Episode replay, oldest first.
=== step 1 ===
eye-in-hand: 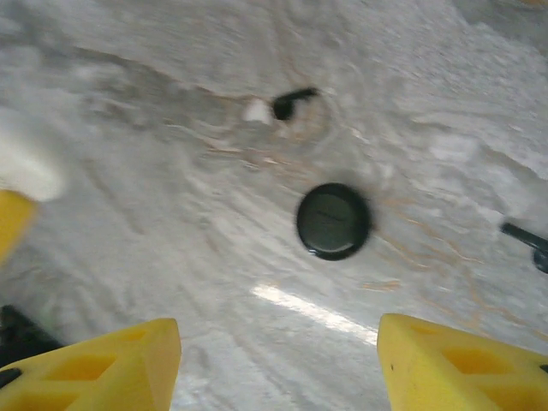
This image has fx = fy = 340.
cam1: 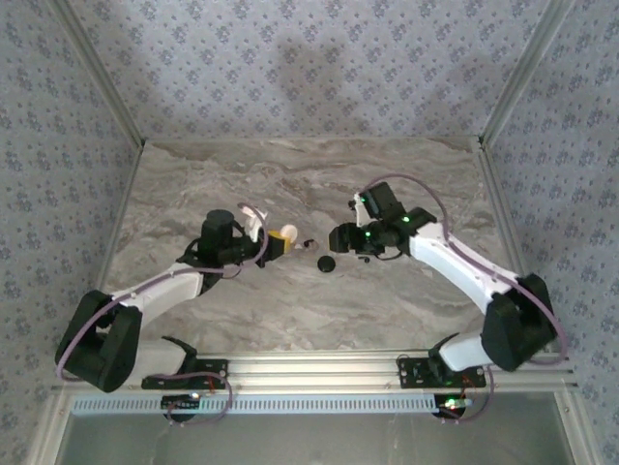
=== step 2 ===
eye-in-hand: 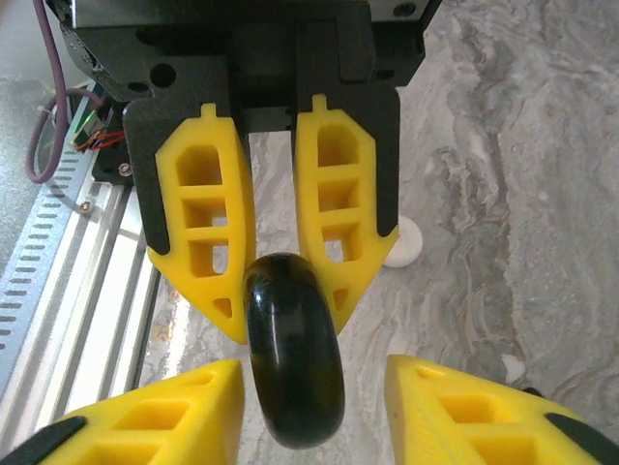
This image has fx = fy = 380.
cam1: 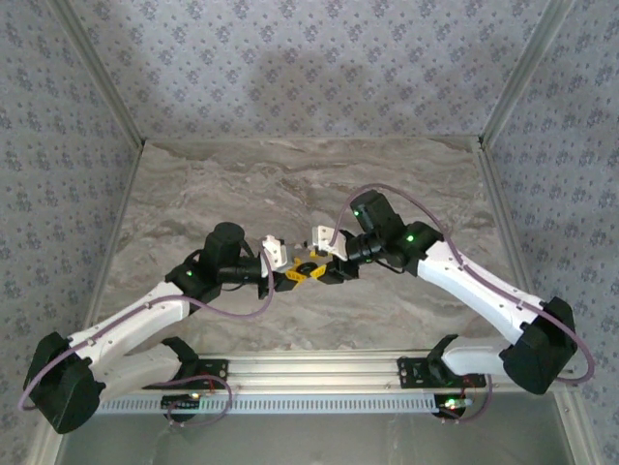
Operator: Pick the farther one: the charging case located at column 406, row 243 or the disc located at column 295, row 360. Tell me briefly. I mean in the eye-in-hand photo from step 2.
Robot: The charging case.
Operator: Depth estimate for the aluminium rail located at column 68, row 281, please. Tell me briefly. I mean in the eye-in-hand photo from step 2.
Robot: The aluminium rail located at column 68, row 281 sits about 0.324 m away.
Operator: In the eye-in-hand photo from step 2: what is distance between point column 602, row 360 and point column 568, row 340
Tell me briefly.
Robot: The distance is about 0.028 m.
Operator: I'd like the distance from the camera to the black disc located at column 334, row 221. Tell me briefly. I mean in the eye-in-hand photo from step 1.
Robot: Depth: 0.204 m.
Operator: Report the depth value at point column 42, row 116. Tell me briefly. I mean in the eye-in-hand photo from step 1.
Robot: Roughly 0.397 m from the viewpoint.
